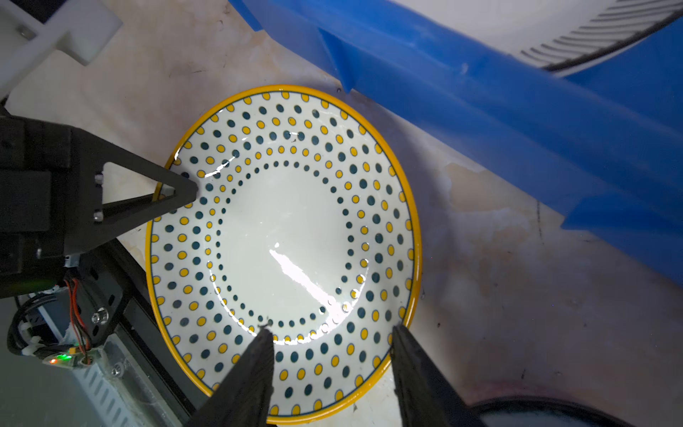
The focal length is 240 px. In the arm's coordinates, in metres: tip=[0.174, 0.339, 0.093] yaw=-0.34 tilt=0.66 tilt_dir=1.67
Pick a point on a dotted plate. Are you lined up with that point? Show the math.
Dotted plate: pixel (290, 251)
Where the gripper would land if lowered vertically: (363, 294)
Error right in the picture ≈ -0.056 m
Error up in the picture ≈ 0.027 m
Picture right, in the arm's axes = (cos(yaw), sin(yaw)) = (cos(-0.34), sin(-0.34)) = (0.943, -0.333)
Picture up, in the arm's axes = (-sin(yaw), cos(yaw)) = (0.333, 0.943)
Move = error right · picture right + error up · picture up = -0.056 · (0.943, -0.333) + 0.027 · (0.333, 0.943) = (-0.044, 0.044) m
Goal = tip + move = (0.174, 0.339) + (-0.044, 0.044) = (0.130, 0.383) m
Distance to move = √((-0.044)² + 0.044²) = 0.062 m
Lined up (within 0.02 m)? 0.062 ≥ 0.02, so no
